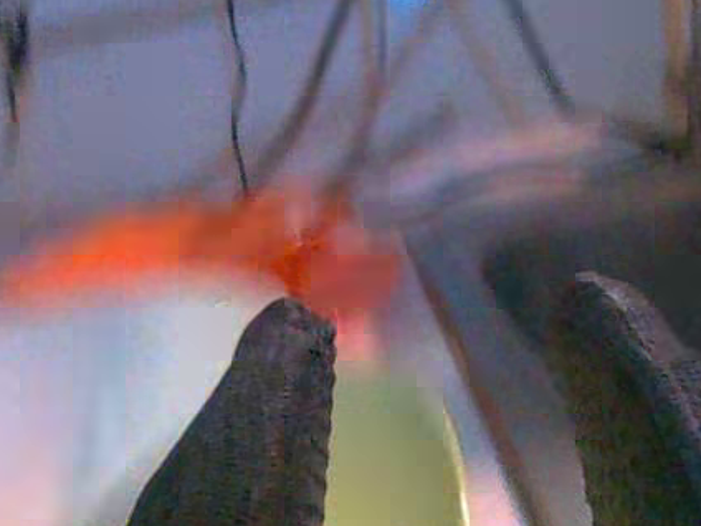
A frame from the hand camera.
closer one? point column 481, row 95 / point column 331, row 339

point column 331, row 339

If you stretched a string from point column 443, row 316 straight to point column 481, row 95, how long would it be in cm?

29.0

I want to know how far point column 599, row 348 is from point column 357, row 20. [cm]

49.0

